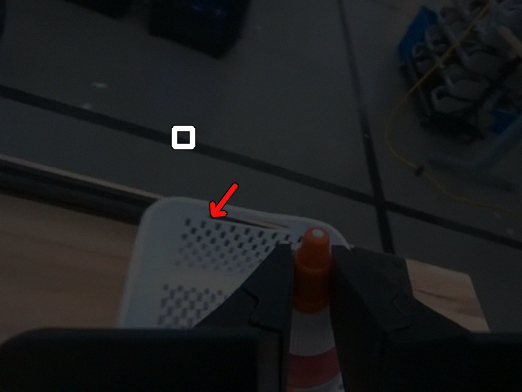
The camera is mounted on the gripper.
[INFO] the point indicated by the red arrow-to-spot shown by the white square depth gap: 147 cm.
